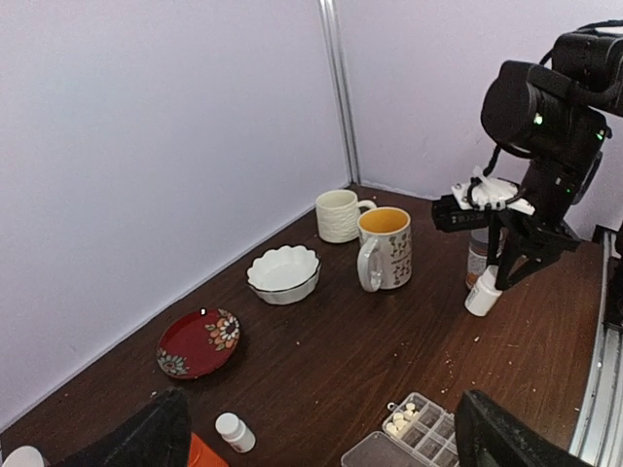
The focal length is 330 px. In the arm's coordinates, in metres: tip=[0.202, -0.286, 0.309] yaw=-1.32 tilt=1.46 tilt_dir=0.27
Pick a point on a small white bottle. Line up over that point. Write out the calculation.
Small white bottle: pixel (232, 428)
Spot straight below the gripper: below the picture
Offset right in the picture ≈ -0.145 m
Offset up in the picture ≈ 0.119 m
Picture right, in the arm's axes = (cos(yaw), sin(yaw)) = (cos(-1.32), sin(-1.32)) = (0.248, -0.969)
Picture up, in the arm's axes = (-sin(yaw), cos(yaw)) = (0.969, 0.248)
Move = offset right × picture right + offset up × picture up = -0.145 × (0.248, -0.969) + 0.119 × (0.969, 0.248) = (0.079, 0.170) m
New position = tip + move = (0.202, -0.286) + (0.079, 0.170) = (0.281, -0.116) m
Length of the move = √(0.079² + 0.170²) = 0.187 m
Lined up to begin with (within 0.02 m)? 0.187 ≥ 0.02, so no
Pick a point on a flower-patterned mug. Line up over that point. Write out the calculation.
Flower-patterned mug: pixel (384, 262)
Spot straight below the gripper: below the picture
Offset right in the picture ≈ 0.062 m
Offset up in the picture ≈ 0.380 m
Picture right, in the arm's axes = (cos(yaw), sin(yaw)) = (cos(-1.32), sin(-1.32)) = (0.248, -0.969)
Picture up, in the arm's axes = (-sin(yaw), cos(yaw)) = (0.969, 0.248)
Move = offset right × picture right + offset up × picture up = 0.062 × (0.248, -0.969) + 0.380 × (0.969, 0.248) = (0.384, 0.034) m
New position = tip + move = (0.202, -0.286) + (0.384, 0.034) = (0.586, -0.252) m
Length of the move = √(0.384² + 0.034²) = 0.386 m
Lined up to begin with (within 0.02 m)? 0.386 ≥ 0.02, so no
